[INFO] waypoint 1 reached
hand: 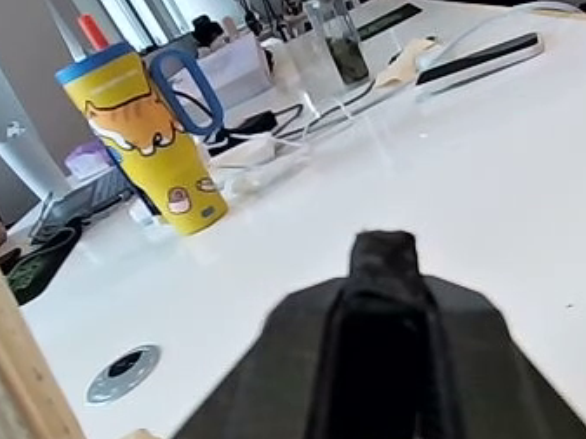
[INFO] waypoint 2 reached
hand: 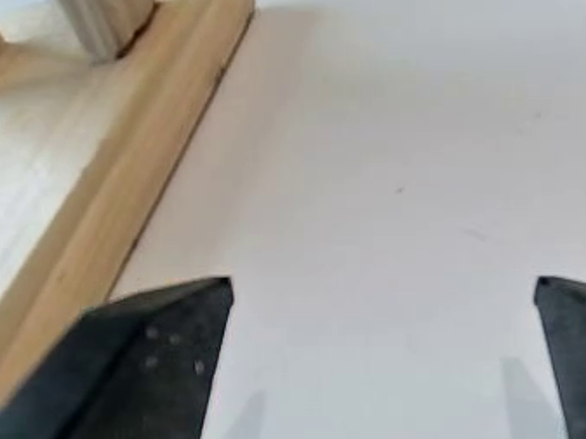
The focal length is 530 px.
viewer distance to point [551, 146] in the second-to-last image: 382 millimetres
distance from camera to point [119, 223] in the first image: 880 millimetres
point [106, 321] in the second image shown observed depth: 74 millimetres
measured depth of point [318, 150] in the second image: 174 millimetres
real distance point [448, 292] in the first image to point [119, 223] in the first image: 848 millimetres
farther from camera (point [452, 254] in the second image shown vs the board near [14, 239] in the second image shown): the board near [14, 239] in the second image shown
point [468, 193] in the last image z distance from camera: 137 millimetres
